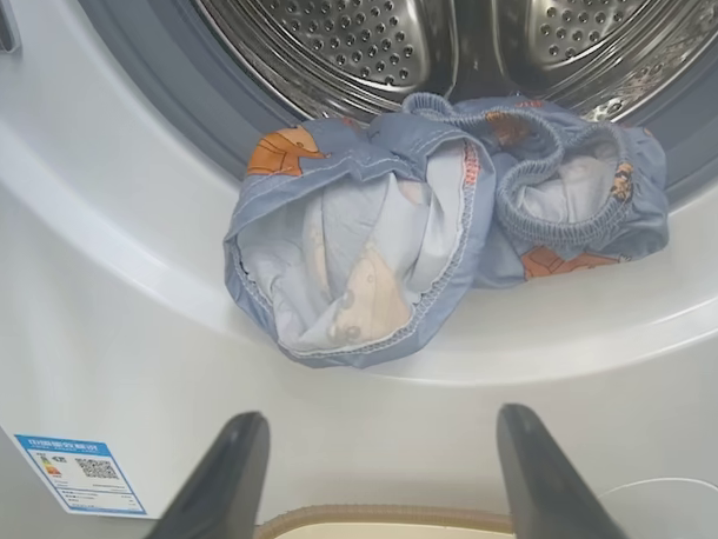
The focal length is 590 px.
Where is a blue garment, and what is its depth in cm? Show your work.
Position in the image: (491, 193)
Endpoints: (226, 272), (664, 159)
Size in the image = √((664 - 226)² + (272 - 159)²) = 452 px
True size ≈ 20.4 cm
Distance = focal length × true size / size in the image = 590 × 20.4 / 452 = 26.6 cm
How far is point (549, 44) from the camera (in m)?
0.577
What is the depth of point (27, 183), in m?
0.264
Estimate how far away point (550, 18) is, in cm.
55.9
